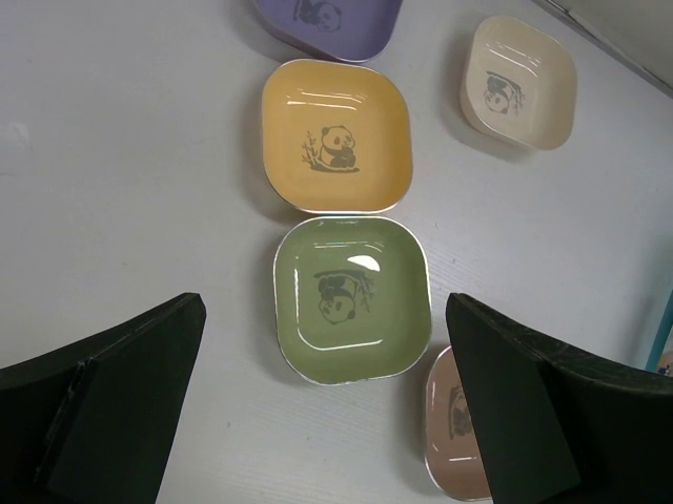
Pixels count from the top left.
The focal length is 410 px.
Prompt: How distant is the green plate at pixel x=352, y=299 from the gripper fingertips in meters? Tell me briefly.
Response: From the fingertips, the distance to the green plate at pixel x=352, y=299 comes to 0.239 m.

